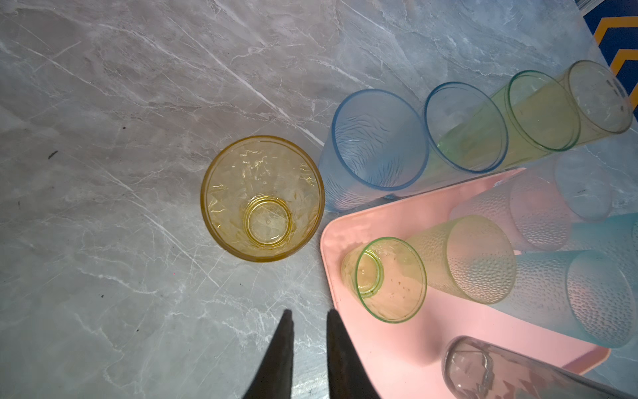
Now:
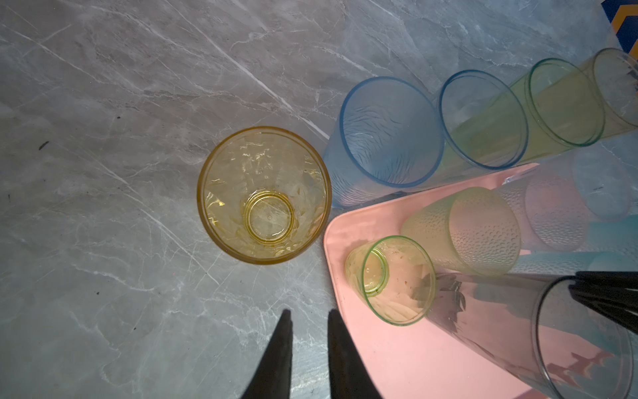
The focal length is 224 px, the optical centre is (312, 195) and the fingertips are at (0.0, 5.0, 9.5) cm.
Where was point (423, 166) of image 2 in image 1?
[410, 170]
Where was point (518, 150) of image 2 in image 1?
[499, 155]
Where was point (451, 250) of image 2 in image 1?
[440, 252]
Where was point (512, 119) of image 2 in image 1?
[493, 126]
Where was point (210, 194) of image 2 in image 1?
[214, 199]
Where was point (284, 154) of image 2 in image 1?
[282, 161]
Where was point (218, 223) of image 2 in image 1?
[220, 227]
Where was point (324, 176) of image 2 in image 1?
[318, 181]
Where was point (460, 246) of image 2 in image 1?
[449, 247]
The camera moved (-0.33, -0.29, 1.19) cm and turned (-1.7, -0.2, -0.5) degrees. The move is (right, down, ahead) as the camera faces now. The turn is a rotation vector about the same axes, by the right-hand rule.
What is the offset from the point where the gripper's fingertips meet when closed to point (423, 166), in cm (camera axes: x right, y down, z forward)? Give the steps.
Match in image 1: (410, 170)
Lens distortion: small
With the camera's turn undone = (410, 170) rotated by (1.7, 0.2, 0.5) degrees = (412, 164)
Parallax in x = 412 − 423 = -11 px
Pixels from centre = 412 − 312 = 100 px
Depth = (focal length × move right − pixels from centre × move ahead) ÷ parallax = (224 × (-0.33) − 100 × 1.19) ÷ (-11) = (-73.92 − 119) ÷ (-11) = -192.92 ÷ (-11) = 17.5 cm
Right of the camera = (x − centre x) × depth ÷ focal length = (423 − 312) × 17.5 ÷ 224 = 8.7 cm
Down from the camera = (y − centre y) × depth ÷ focal length = (166 − 195) × 17.5 ÷ 224 = -2.3 cm
From the fingertips = (right, down, depth) − fingertips = (8.7, -2.3, 17.5) − (0.0, 5.0, 9.5) = (8.7, -7.3, 8.0) cm
Between the fingers? no
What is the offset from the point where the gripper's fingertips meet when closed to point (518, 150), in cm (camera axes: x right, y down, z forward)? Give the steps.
Match in image 1: (499, 155)
Lens distortion: small
With the camera's turn undone = (499, 155) rotated by (1.7, 0.2, 0.5) degrees = (502, 150)
Parallax in x = 502 − 518 = -16 px
Pixels from centre = 502 − 312 = 190 px
Depth = (focal length × move right − pixels from centre × move ahead) ÷ parallax = (224 × (-0.33) − 190 × 1.19) ÷ (-16) = (-73.92 − 226.1) ÷ (-16) = -300.02 ÷ (-16) = 18.8 cm
Right of the camera ≈ 17.4 cm
Down from the camera ≈ -3.5 cm
From the fingertips = (right, down, depth) − fingertips = (17.4, -3.5, 18.8) − (0.0, 5.0, 9.5) = (17.4, -8.5, 9.3) cm
Between the fingers? no
